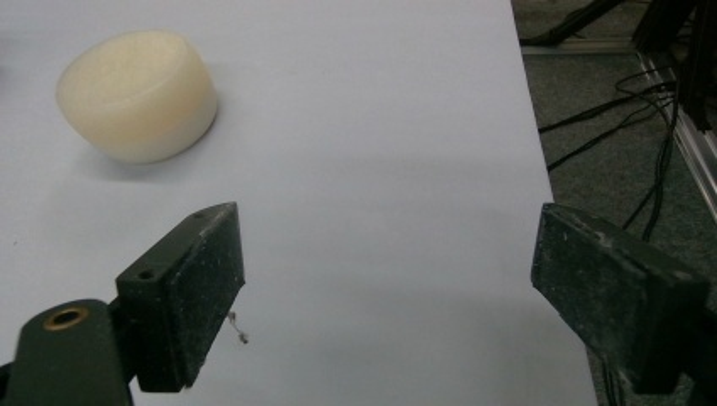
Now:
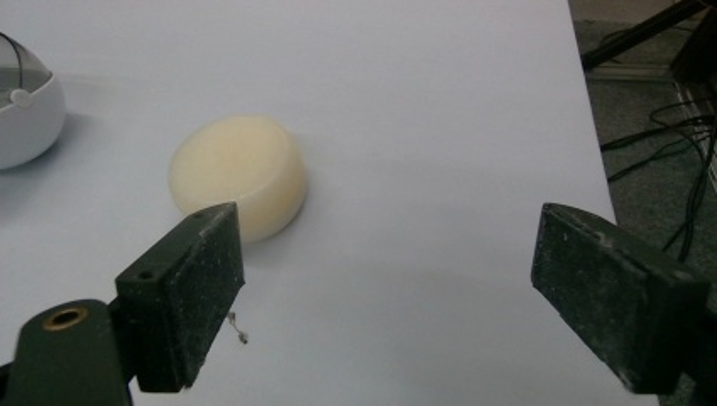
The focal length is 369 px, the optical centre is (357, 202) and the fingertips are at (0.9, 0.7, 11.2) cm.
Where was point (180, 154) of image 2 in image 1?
[72, 69]
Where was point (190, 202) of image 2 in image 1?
[80, 112]
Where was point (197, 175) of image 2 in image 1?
[86, 81]
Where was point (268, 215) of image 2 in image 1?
[162, 122]
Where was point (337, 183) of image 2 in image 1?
[250, 102]
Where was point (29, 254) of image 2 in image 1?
out of view
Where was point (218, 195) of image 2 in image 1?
[109, 101]
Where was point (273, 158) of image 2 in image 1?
[167, 63]
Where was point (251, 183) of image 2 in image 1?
[141, 85]
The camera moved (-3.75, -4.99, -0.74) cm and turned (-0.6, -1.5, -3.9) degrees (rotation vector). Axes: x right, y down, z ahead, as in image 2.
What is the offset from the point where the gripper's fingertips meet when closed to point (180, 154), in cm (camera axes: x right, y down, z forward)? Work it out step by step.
Match in image 1: (72, 69)
Lens distortion: small
With the camera's turn undone = (72, 69) rotated by (0.6, 1.5, 3.9) degrees = (96, 49)
Shift in y = 49 - 154 = -105 px
Pixels from centre = 49 - 202 = -153 px
Depth = (focal length × move down - pixels from centre × move ahead) / shift = (369 × (-4.99) - (-153) × (-0.74)) / (-105) = (-1841.31 - 113.22) / (-105) = -1954.53 / (-105) = 18.6 cm
Right of the camera = (x - centre x) × depth / focal length = (180 - 357) × 18.6 / 369 = -8.9 cm
Down from the camera = (y - centre y) × depth / focal length = (154 - 202) × 18.6 / 369 = -2.4 cm
From the fingertips = (right, down, depth) - fingertips = (-8.9, -2.4, 18.6) - (0.9, 0.7, 11.2) = (-9.8, -3.1, 7.4) cm
Would the fingertips close on that exact spot? no
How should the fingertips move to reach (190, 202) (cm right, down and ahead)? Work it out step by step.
Match in image 1: (80, 112)
Lens distortion: small
With the camera's turn undone = (80, 112) rotated by (0.6, 1.5, 3.9) degrees = (101, 92)
Shift in y = 92 - 202 = -110 px
Pixels from centre = 92 - 202 = -110 px
Depth = (focal length × move down - pixels from centre × move ahead) / shift = (369 × (-4.99) - (-110) × (-0.74)) / (-110) = (-1841.31 - 81.4) / (-110) = -1922.71 / (-110) = 17.5 cm
Right of the camera = (x - centre x) × depth / focal length = (190 - 357) × 17.5 / 369 = -7.9 cm
Down from the camera = (y - centre y) × depth / focal length = (202 - 202) × 17.5 / 369 = 0.0 cm
From the fingertips = (right, down, depth) - fingertips = (-7.9, 0.0, 17.5) - (0.9, 0.7, 11.2) = (-8.8, -0.7, 6.3) cm
Would the fingertips close on that exact spot? no
